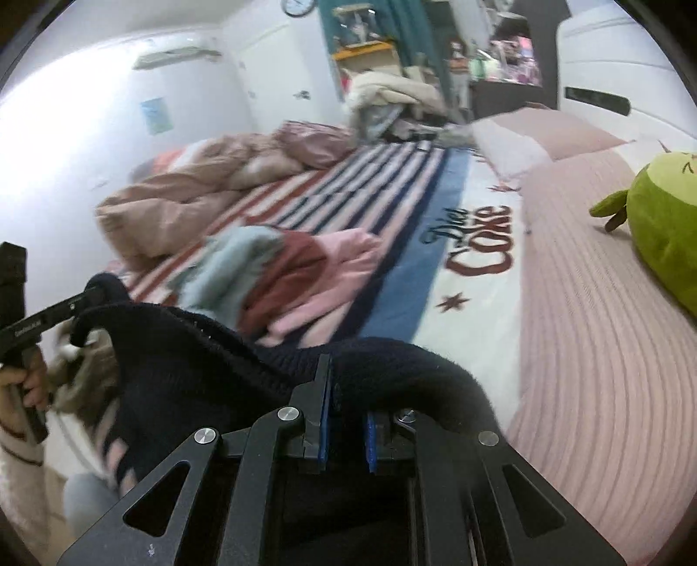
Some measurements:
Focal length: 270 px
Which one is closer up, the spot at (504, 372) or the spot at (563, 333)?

The spot at (563, 333), I think.

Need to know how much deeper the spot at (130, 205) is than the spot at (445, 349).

The spot at (130, 205) is 286 millimeters farther back.

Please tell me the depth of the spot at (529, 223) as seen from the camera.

That's 353 millimeters.

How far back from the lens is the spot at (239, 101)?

Roughly 2599 millimeters from the viewpoint.

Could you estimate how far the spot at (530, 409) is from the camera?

Maybe 158 millimeters.

